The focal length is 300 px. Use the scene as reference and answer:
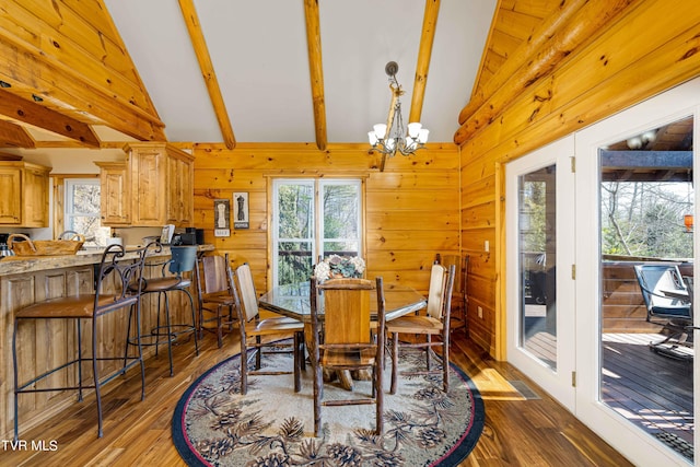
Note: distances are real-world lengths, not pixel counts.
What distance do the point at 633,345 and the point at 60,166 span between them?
7.04 meters

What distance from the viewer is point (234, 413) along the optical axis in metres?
2.15

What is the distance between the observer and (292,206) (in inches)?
172

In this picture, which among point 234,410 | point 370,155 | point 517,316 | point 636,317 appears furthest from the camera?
point 370,155

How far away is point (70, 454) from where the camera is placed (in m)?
1.76

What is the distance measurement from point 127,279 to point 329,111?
9.37 ft

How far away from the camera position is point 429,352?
275 cm

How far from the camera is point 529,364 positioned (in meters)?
2.66

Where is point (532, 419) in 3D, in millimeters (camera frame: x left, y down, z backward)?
(-1259, 1285, -2070)

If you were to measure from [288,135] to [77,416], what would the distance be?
3510 mm

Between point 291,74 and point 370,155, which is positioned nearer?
point 291,74

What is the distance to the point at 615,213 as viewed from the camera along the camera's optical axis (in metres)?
1.87

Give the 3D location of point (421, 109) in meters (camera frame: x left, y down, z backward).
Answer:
(-0.90, -1.56, -3.77)

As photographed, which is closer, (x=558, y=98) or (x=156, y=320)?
(x=558, y=98)

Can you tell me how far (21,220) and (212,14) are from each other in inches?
167

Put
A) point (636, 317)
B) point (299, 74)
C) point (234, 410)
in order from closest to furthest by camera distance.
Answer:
point (636, 317) < point (234, 410) < point (299, 74)

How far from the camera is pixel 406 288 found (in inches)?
118

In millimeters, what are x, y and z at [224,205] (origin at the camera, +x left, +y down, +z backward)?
(1778, -404, -4254)

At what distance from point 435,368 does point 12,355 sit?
3.13 meters

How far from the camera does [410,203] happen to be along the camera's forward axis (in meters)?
4.28

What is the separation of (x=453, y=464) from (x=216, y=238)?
3801 mm

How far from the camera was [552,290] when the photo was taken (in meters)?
2.42

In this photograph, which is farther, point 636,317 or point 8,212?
point 8,212
